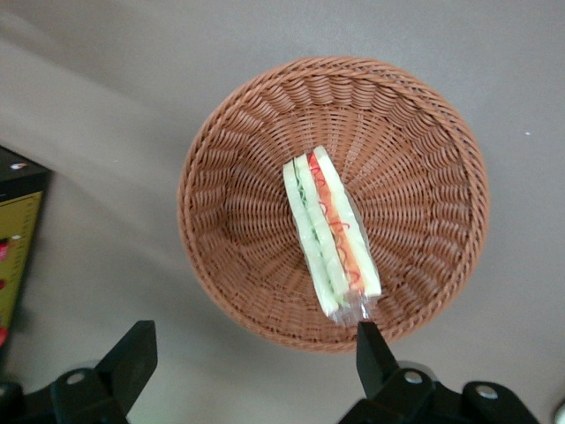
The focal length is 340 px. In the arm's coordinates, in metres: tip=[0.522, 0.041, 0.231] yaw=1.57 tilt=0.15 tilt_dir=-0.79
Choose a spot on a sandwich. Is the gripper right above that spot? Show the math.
Sandwich: at (330, 234)
Going straight down, the gripper lands at: (292, 213)
Offset right in the picture: about 0.037 m
Offset up in the picture: about 0.003 m
Picture right, in the arm's axes = (cos(yaw), sin(yaw)) = (cos(1.57), sin(1.57)) = (0.001, 1.000)
Picture up, in the arm's axes = (-sin(yaw), cos(yaw)) = (-1.000, 0.001)
Move = offset right * picture right + offset up * picture up = 0.037 * (0.001, 1.000) + 0.003 * (-1.000, 0.001) = (-0.003, 0.037) m
Target = tip + move = (0.522, 0.041) + (-0.003, 0.037) = (0.519, 0.078) m
Distance to move = sqrt((-0.003)^2 + 0.037^2) = 0.037 m
Lined up (within 0.02 m)? 0.037 >= 0.02, so no
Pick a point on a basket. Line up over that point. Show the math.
Basket: at (230, 246)
Going straight down, the gripper lands at: (292, 213)
Offset right in the picture: about -0.071 m
Offset up in the picture: about -0.040 m
Picture right, in the arm's axes = (cos(yaw), sin(yaw)) = (cos(1.57), sin(1.57)) = (0.001, 1.000)
Picture up, in the arm's axes = (-sin(yaw), cos(yaw)) = (-1.000, 0.001)
Move = offset right * picture right + offset up * picture up = -0.071 * (0.001, 1.000) + (-0.040) * (-1.000, 0.001) = (0.040, -0.071) m
Target = tip + move = (0.522, 0.041) + (0.040, -0.071) = (0.562, -0.030) m
Distance to move = sqrt(0.040^2 + (-0.071)^2) = 0.081 m
Already lined up (within 0.02 m)? 0.081 >= 0.02, so no
